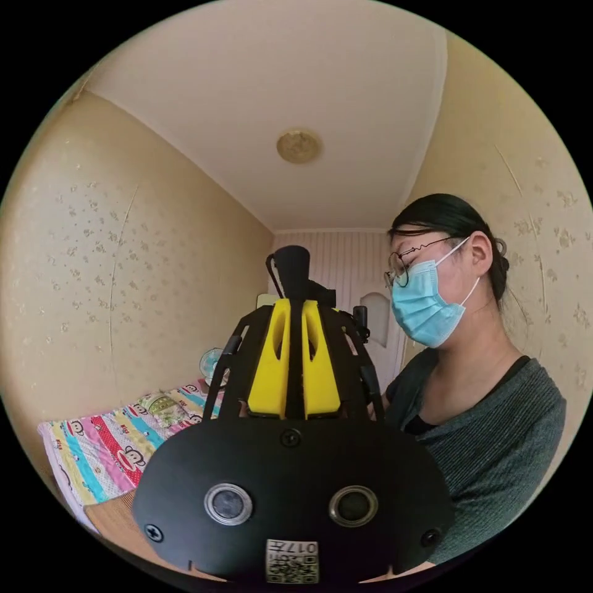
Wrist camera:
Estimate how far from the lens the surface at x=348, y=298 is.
The range from the camera to the surface at x=348, y=298 is 2.61 m.
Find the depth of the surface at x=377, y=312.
The range from the camera to the surface at x=377, y=312 is 2.50 m.
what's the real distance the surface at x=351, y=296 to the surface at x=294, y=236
Straight-line distance, the surface at x=351, y=296 to the surface at x=294, y=236: 1.40 m.
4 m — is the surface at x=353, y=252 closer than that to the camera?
yes
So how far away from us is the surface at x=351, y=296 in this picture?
The z-distance from the camera to the surface at x=351, y=296 is 2.60 m.
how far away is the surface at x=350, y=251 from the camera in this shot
In camera coordinates, the surface at x=350, y=251 has a depth of 2.64 m.
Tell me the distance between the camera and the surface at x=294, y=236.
From where the picture was taken, the surface at x=294, y=236 is about 2.88 m away.
